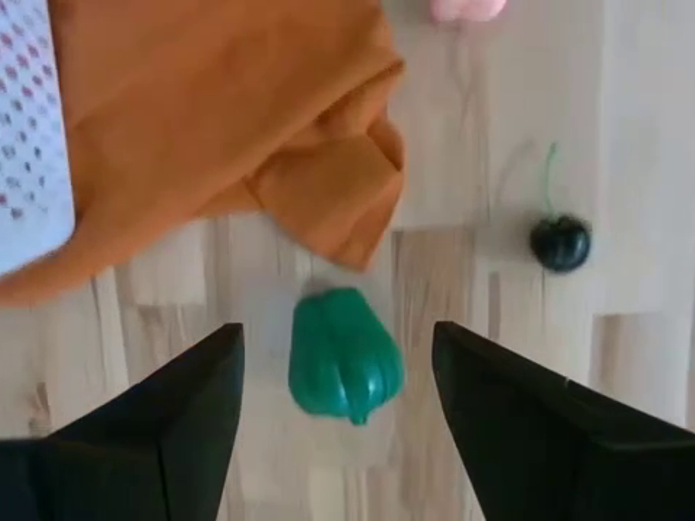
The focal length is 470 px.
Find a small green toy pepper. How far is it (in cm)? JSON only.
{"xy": [345, 355], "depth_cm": 18.5}
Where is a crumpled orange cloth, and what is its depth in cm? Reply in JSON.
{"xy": [219, 100], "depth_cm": 19.7}
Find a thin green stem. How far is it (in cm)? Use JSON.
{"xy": [548, 177], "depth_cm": 20.7}
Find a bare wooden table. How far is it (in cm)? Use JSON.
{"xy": [639, 172], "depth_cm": 20.4}
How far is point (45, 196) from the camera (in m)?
0.18
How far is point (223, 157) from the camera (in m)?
0.19
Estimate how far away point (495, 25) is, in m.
0.20
